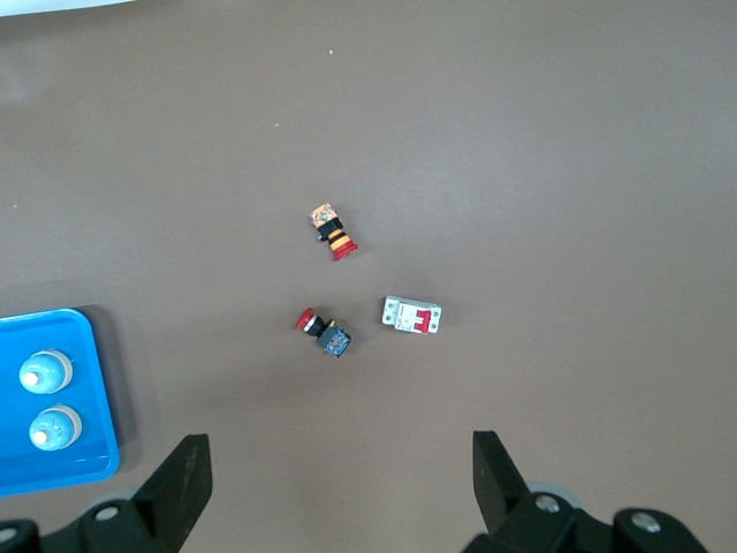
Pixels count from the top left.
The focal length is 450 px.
> From where this photo was taken, how far away is pixel <12, 216>? A rough figure will do. Tell me briefly.
65 centimeters or so.
> Please tell me the depth of the bells at <47, 371> as seen from the camera. A rough figure will do. Tell me briefly.
Somewhere near 63 centimeters.
> Estimate the camera's range to pixel <68, 19>. A rough figure will do. Tell me briefly.
Depth: 63 centimeters.
> Does pixel <568, 240> sit beyond the 48 centimeters mark from the camera? Return a boolean.
True
